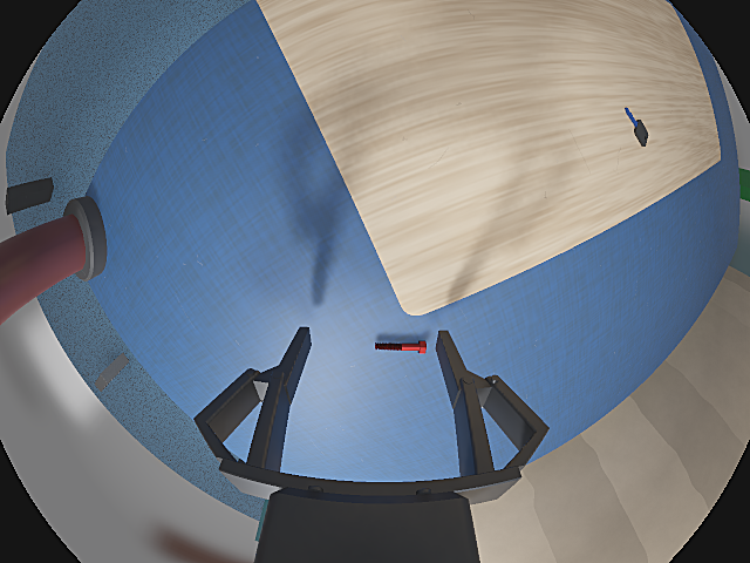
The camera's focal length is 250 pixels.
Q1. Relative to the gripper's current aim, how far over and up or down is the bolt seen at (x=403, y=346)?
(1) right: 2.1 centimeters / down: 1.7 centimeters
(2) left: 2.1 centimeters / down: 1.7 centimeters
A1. (1) right: 2.1 centimeters / down: 1.7 centimeters

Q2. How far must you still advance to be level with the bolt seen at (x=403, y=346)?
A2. 1.4 centimeters.

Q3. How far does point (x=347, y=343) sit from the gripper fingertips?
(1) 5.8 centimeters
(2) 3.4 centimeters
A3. (2) 3.4 centimeters

